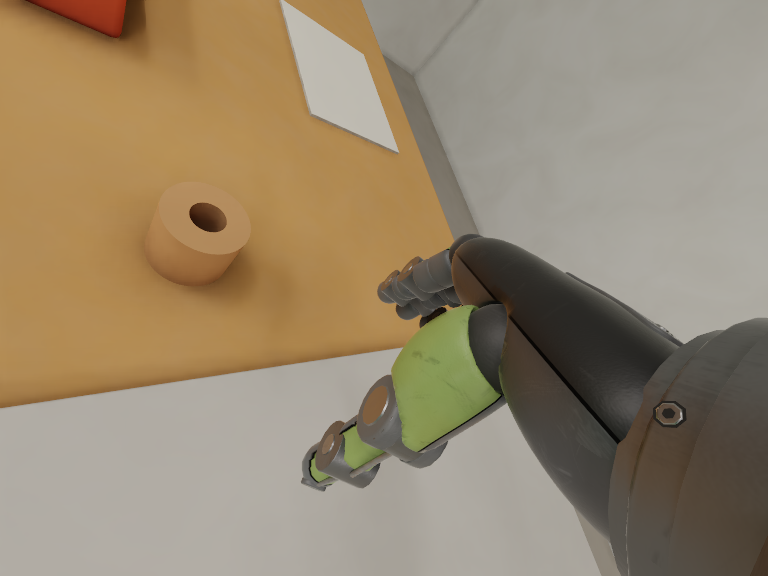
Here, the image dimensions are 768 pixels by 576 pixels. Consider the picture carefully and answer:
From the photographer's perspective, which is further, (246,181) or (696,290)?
(696,290)

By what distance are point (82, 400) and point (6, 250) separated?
119mm

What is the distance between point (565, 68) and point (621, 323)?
2.876m

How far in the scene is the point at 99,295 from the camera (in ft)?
0.825

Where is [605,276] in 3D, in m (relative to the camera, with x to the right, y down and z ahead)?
(1.355, -0.070, 2.046)

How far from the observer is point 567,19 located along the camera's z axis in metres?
2.241

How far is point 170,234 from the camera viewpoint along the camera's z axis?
0.246m

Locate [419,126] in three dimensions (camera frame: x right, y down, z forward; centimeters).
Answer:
(29.6, -134.6, 278.8)

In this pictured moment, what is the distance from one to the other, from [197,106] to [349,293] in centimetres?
27.9

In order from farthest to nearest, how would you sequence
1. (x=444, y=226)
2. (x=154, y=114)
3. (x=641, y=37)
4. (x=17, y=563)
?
(x=641, y=37), (x=444, y=226), (x=154, y=114), (x=17, y=563)

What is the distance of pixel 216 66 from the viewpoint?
0.435 m

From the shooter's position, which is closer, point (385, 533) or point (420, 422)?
point (420, 422)

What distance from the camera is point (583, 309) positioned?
0.237ft

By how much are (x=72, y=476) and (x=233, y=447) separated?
0.090 metres

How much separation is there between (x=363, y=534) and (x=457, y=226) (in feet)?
7.676

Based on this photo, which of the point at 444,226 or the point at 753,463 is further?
the point at 444,226

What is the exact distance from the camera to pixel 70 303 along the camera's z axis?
0.782 feet

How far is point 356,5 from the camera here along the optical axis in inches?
34.00

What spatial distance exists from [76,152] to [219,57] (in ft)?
0.840

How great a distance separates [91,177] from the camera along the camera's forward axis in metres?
0.282

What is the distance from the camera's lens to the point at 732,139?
1.674 metres

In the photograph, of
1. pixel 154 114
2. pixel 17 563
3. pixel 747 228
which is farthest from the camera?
pixel 747 228

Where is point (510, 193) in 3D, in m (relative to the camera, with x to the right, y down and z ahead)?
(0.943, -0.704, 2.493)
